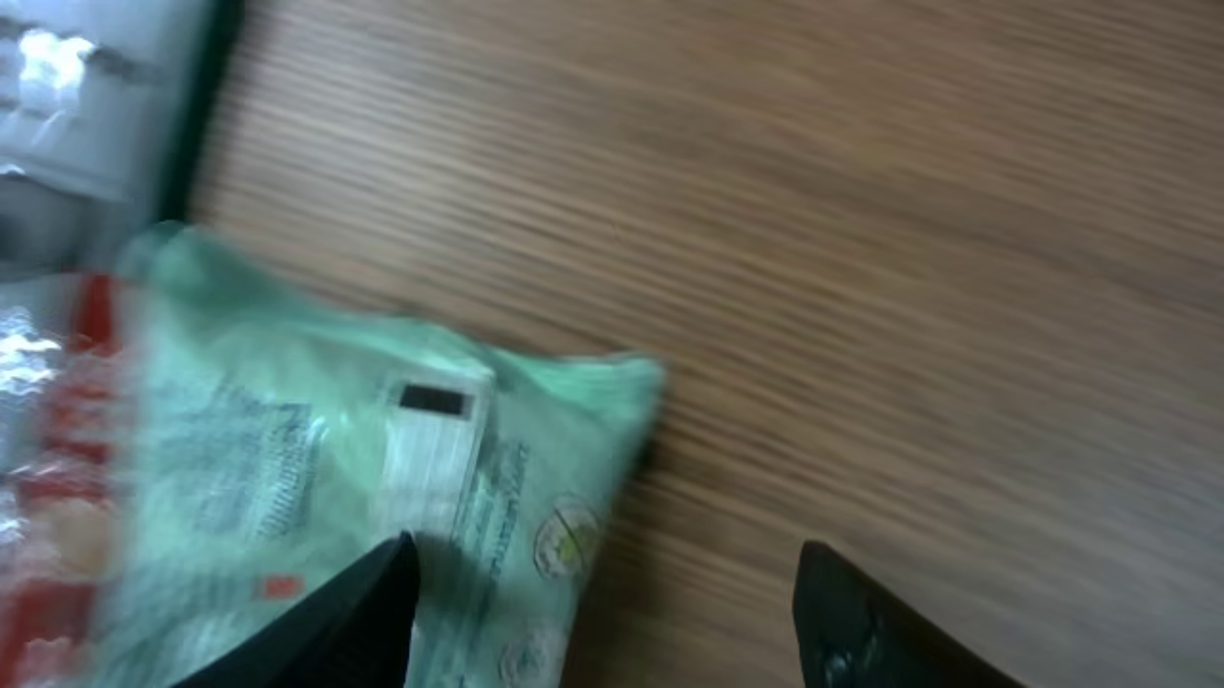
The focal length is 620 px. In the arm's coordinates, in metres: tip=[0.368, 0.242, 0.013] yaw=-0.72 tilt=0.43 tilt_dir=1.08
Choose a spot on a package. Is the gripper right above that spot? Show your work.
Package: at (299, 459)
Going straight down, the gripper lands at: (607, 559)
Gap right in the picture ≈ -0.049 m
Gap up in the picture ≈ 0.016 m
Picture right, in the arm's axes = (cos(yaw), sin(yaw)) = (cos(-0.72), sin(-0.72)) = (0.752, -0.659)
Picture up, in the arm's axes = (-sin(yaw), cos(yaw)) = (0.659, 0.752)
Move = gap right * picture right + gap up * picture up = -0.049 * (0.752, -0.659) + 0.016 * (0.659, 0.752) = (-0.026, 0.044) m
Goal = tip + move = (0.368, 0.242) + (-0.026, 0.044) = (0.342, 0.286) m
Distance to move = sqrt((-0.026)^2 + 0.044^2) = 0.051 m
Lined up (within 0.02 m)? 0.051 >= 0.02, so no
